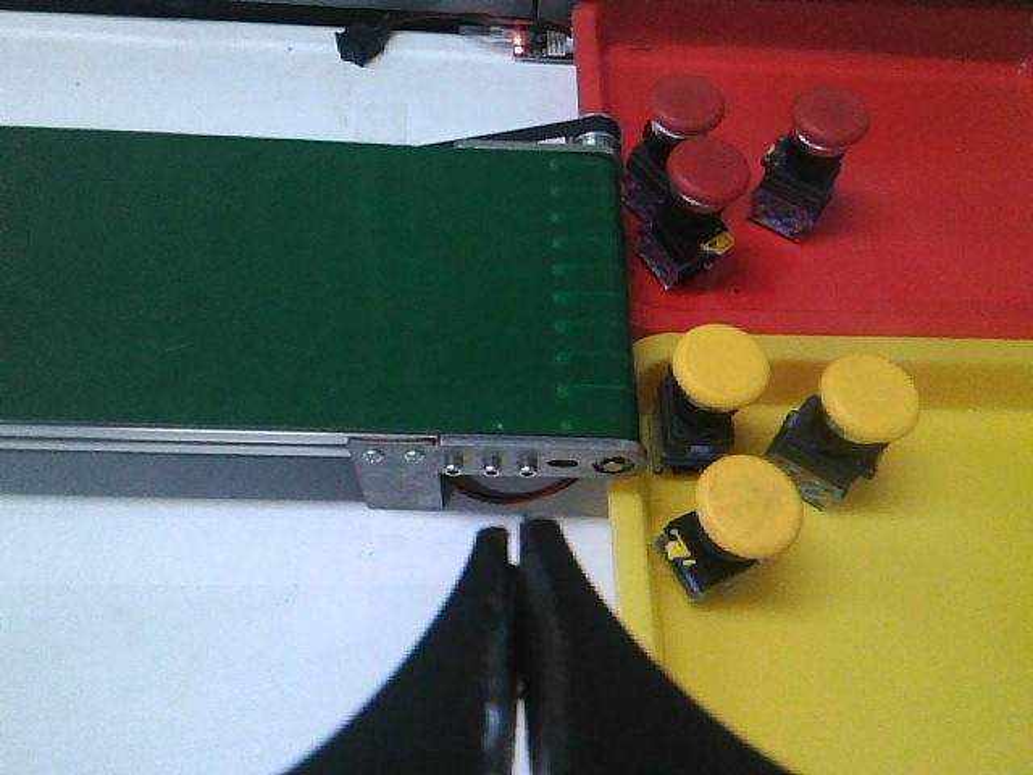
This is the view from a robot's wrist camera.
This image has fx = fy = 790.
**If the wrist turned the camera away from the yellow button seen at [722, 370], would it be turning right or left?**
left

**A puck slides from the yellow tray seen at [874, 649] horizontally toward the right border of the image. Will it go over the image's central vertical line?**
no

